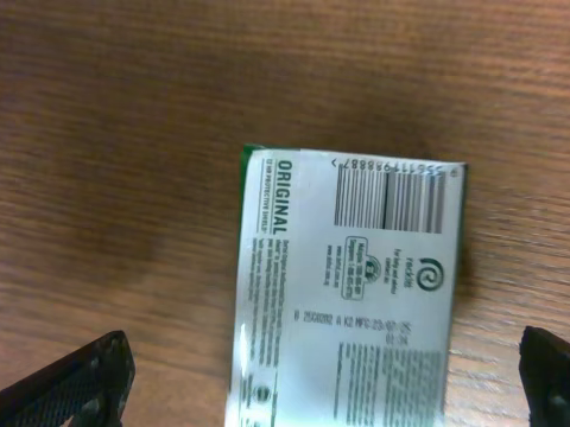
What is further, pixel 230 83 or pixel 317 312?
pixel 230 83

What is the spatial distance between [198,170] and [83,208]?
0.135 ft

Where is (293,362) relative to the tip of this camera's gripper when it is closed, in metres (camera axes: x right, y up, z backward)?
(-0.005, -0.002, -0.001)

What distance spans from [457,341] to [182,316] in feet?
0.290

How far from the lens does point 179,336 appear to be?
0.130 meters

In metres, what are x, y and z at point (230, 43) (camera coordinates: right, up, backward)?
(-0.017, 0.055, -0.125)

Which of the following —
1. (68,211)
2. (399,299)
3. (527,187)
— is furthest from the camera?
(68,211)

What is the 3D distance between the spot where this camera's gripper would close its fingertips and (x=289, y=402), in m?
0.014

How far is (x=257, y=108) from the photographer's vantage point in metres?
0.124

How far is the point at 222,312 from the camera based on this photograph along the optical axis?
127 mm

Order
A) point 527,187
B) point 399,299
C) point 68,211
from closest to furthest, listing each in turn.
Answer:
point 399,299
point 527,187
point 68,211

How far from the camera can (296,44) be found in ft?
0.401

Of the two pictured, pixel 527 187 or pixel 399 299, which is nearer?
pixel 399 299

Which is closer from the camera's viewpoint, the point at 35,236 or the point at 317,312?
the point at 317,312

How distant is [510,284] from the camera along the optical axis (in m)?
0.113

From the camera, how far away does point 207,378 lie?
128 millimetres

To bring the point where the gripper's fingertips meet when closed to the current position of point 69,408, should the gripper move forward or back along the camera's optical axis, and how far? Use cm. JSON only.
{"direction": "back", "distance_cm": 1.7}

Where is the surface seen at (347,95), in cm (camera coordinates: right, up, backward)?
(2.0, 3.7, -12.0)

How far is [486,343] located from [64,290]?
5.46 inches

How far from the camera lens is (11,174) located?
137 mm

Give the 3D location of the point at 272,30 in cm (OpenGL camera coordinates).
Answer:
(-0.4, 5.9, -12.3)

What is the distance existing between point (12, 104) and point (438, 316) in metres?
0.149

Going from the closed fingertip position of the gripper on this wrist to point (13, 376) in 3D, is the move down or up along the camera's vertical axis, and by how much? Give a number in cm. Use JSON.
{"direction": "down", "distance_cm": 2.1}

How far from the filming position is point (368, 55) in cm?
11.9

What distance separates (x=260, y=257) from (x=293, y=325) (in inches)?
0.73

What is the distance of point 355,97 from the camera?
11.9 centimetres

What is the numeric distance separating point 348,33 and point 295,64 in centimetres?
1.9
